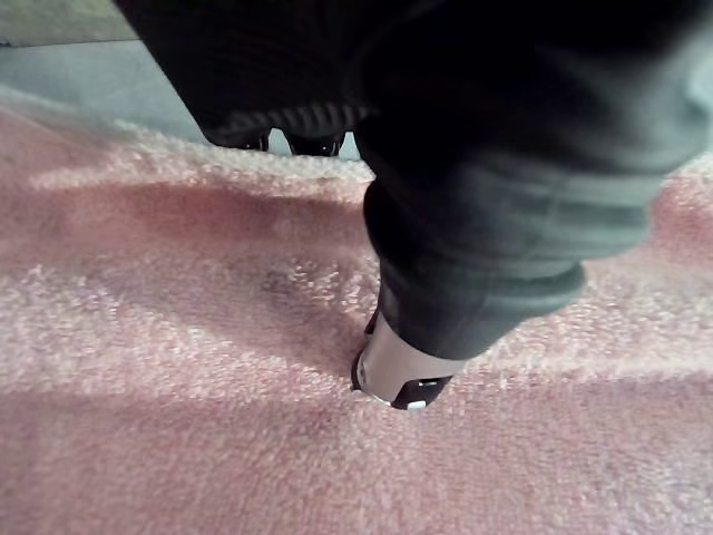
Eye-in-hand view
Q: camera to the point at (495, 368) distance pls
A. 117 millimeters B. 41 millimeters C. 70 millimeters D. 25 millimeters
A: A
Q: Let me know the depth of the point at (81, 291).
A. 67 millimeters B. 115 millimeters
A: B
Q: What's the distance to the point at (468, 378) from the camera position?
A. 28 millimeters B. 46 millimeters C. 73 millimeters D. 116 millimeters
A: D
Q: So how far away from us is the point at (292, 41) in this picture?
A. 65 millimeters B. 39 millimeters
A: A
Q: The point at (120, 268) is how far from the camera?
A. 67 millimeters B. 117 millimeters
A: B
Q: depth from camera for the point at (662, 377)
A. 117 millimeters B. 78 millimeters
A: A
